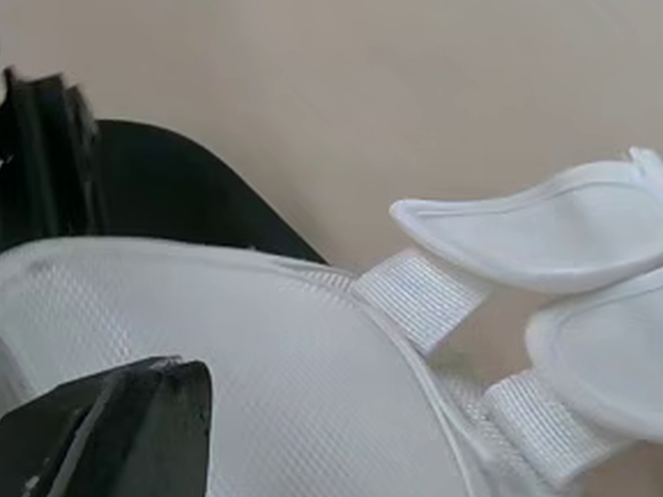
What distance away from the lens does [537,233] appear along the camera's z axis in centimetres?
20.9

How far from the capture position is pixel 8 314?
159 mm

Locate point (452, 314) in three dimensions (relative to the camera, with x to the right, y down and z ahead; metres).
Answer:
(0.027, 0.014, 0.198)

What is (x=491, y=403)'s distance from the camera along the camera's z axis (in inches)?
6.81

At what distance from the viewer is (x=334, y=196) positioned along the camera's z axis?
0.28m

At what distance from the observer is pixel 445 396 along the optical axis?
172 millimetres

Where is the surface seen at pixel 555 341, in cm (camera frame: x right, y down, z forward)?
(4.4, 1.8, 17.4)

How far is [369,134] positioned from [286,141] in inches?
1.12

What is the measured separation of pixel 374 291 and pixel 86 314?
0.208ft

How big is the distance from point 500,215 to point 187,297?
0.269 ft

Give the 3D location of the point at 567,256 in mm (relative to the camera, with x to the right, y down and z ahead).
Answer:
(53, 2, 202)

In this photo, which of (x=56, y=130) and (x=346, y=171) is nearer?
(x=56, y=130)

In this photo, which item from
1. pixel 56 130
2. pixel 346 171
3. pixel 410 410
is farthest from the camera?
pixel 346 171

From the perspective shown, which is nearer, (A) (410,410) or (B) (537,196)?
(A) (410,410)

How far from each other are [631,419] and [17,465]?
0.12 metres

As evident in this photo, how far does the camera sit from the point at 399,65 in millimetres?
356

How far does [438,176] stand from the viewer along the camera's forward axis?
0.29 meters

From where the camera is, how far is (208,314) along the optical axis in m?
0.17

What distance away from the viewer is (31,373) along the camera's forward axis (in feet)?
0.51

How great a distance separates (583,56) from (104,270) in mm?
259

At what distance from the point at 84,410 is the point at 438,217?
0.14 meters

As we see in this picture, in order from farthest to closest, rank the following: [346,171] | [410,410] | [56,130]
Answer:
[346,171] > [56,130] > [410,410]
